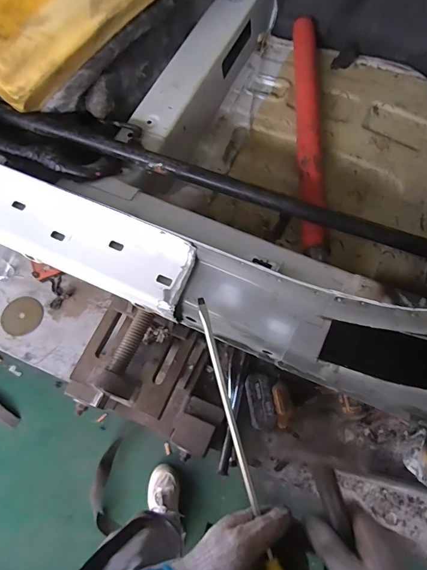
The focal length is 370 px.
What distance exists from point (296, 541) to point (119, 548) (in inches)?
15.04

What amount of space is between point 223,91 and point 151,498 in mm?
1200

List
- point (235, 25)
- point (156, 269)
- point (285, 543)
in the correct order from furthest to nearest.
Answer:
1. point (235, 25)
2. point (156, 269)
3. point (285, 543)

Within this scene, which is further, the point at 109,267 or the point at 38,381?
the point at 38,381

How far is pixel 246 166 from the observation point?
27.05 inches

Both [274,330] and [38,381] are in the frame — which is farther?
[38,381]

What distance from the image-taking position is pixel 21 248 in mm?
561

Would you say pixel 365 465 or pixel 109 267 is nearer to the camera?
pixel 109 267

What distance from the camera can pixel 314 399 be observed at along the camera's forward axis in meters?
0.796

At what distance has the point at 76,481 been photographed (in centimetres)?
130.7

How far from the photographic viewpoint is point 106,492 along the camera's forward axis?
1257 mm

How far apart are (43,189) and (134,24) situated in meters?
0.299

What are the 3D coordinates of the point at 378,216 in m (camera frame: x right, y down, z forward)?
(0.272, -0.112, 0.612)

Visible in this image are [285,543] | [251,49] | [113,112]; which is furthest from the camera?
[251,49]

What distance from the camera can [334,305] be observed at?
0.432 metres

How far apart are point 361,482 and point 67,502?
3.413ft

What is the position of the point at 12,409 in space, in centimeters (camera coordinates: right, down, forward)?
(-77.4, 48.3, 144.4)

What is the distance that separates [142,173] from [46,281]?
555 millimetres

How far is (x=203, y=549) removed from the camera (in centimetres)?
34.1

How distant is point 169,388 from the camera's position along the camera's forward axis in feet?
2.031

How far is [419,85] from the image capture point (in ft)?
2.365

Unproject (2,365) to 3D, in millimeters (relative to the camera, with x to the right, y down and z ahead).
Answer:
(-835, 326, 1502)

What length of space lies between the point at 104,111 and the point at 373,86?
0.502 metres
